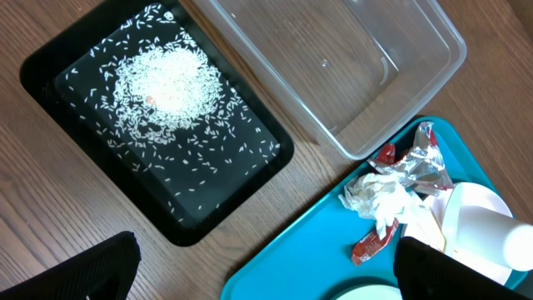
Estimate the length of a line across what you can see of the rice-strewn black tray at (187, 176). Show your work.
Physical size ≈ 20.1 cm
Opposite edges: (97, 163), (221, 56)
Size in the image = √((221 - 97)² + (163 - 56)²) = 164 px
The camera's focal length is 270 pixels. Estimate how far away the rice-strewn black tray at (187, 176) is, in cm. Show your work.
Distance = focal length · physical size / size in the image = 270 · 20.1 / 164 = 33.1 cm
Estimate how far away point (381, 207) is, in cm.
31.1
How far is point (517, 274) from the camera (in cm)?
41.0
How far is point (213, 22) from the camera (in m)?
0.33
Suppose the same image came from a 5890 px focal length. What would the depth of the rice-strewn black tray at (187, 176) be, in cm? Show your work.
Distance = focal length · physical size / size in the image = 5890 · 20.1 / 164 = 721.9 cm
